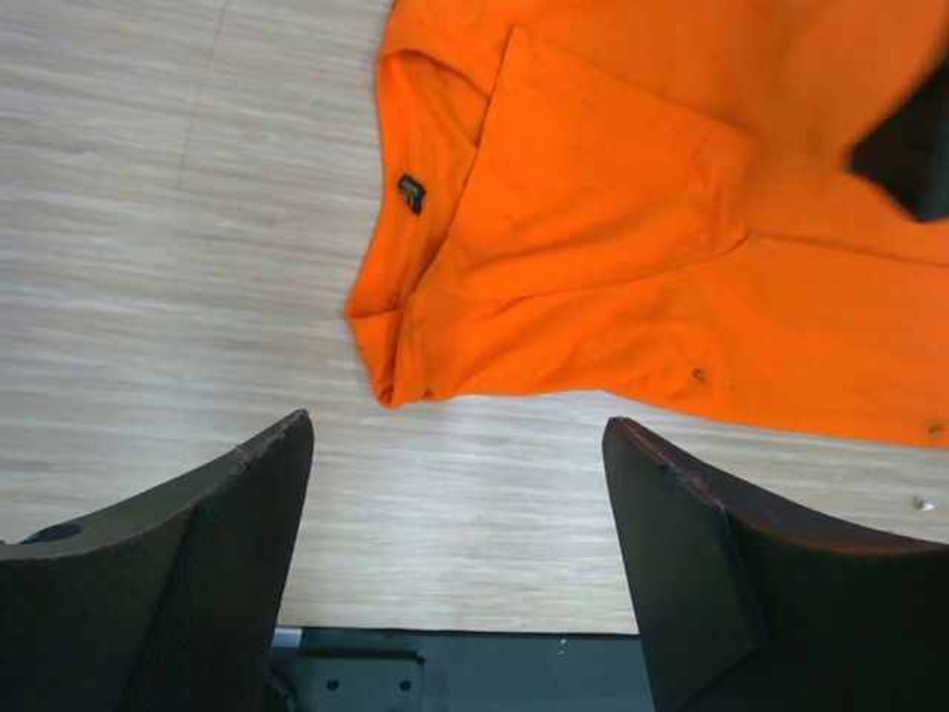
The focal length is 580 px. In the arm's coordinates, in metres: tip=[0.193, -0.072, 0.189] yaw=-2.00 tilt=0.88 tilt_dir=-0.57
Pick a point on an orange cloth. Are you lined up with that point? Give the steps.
Orange cloth: pixel (644, 226)
Spot straight below the gripper: (413, 391)
Error right in the picture ≈ 0.138 m
Error up in the picture ≈ 0.097 m
Picture right, in the arm's axes = (cos(yaw), sin(yaw)) = (cos(-2.00), sin(-2.00)) = (-0.416, -0.909)
Picture up, in the arm's axes = (-sin(yaw), cos(yaw)) = (0.909, -0.416)
Move = error right · picture right + error up · picture up = 0.138 · (-0.416, -0.909) + 0.097 · (0.909, -0.416) = (0.031, -0.166) m
Goal = tip + move = (0.193, -0.072) + (0.031, -0.166) = (0.224, -0.238) m
Distance to move = √(0.031² + (-0.166)²) = 0.169 m
Lined up (within 0.02 m)? 0.169 ≥ 0.02, so no
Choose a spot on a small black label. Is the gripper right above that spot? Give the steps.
Small black label: pixel (412, 193)
Spot straight below the gripper: (413, 391)
Error right in the picture ≈ 0.000 m
Error up in the picture ≈ 0.107 m
Picture right, in the arm's axes = (cos(yaw), sin(yaw)) = (cos(-2.00), sin(-2.00)) = (-0.416, -0.909)
Picture up, in the arm's axes = (-sin(yaw), cos(yaw)) = (0.909, -0.416)
Move = error right · picture right + error up · picture up = 0.000 · (-0.416, -0.909) + 0.107 · (0.909, -0.416) = (0.097, -0.045) m
Goal = tip + move = (0.193, -0.072) + (0.097, -0.045) = (0.290, -0.117) m
Distance to move = √(0.097² + (-0.045)²) = 0.107 m
Lined up (within 0.02 m)? 0.107 ≥ 0.02, so no
